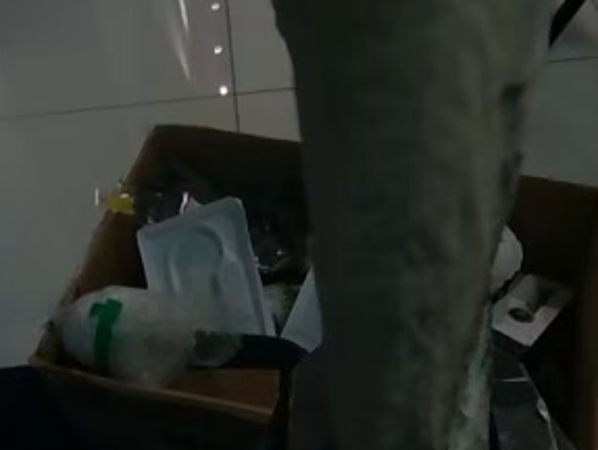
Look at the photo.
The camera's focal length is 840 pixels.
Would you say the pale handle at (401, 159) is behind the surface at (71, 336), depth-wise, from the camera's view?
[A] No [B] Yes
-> [A]
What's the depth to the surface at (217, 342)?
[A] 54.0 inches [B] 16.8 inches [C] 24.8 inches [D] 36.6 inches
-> [C]
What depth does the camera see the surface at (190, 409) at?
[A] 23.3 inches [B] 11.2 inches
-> [A]
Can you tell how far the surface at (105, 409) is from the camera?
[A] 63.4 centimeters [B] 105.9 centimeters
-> [A]
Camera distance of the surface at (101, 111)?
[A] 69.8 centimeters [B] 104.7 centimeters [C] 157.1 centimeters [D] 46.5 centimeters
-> [B]
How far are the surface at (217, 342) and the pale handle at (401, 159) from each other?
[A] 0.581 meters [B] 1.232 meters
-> [A]
